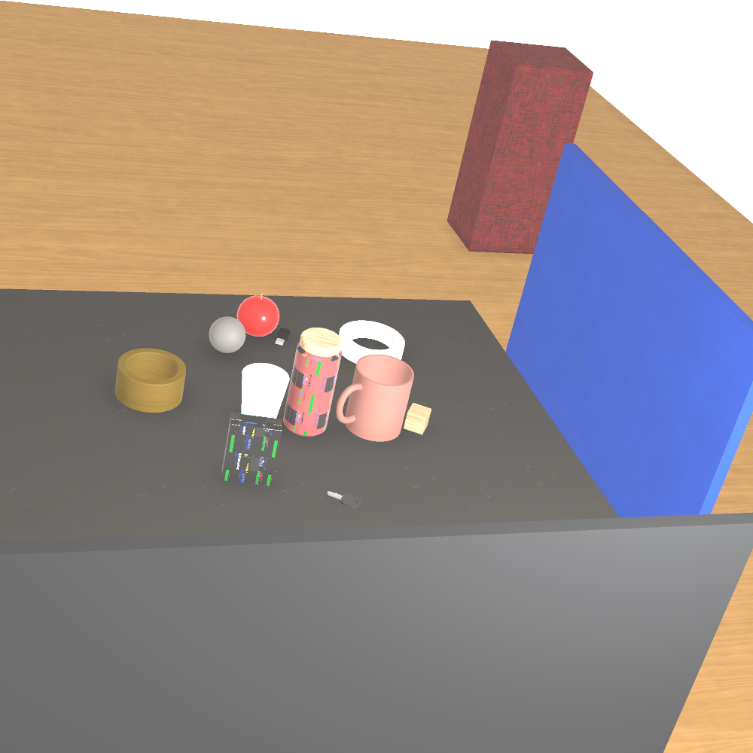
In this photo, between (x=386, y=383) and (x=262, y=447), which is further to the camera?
(x=386, y=383)

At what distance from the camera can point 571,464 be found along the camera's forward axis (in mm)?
1968

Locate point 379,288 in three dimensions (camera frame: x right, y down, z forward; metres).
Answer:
(0.008, -0.282, 4.226)

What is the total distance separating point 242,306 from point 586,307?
0.569 meters

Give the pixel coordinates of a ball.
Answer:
[227,334]

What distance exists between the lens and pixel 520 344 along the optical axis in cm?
240.7

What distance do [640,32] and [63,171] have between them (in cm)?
293.4

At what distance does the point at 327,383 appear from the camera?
1.848 meters

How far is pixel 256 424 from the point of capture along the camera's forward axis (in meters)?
1.730

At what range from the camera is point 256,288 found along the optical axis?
13.340ft

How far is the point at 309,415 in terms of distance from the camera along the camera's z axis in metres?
1.868

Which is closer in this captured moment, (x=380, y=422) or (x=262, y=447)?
(x=262, y=447)

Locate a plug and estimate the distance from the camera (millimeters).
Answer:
[282,336], 2109 millimeters

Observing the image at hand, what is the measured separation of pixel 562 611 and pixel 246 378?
0.584 metres

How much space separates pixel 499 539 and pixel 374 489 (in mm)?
379

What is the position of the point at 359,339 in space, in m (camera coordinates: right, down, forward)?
(-0.028, -0.060, 2.163)

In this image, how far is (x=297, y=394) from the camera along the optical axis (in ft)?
6.098

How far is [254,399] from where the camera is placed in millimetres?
1848

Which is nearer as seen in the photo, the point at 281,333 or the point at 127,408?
the point at 127,408
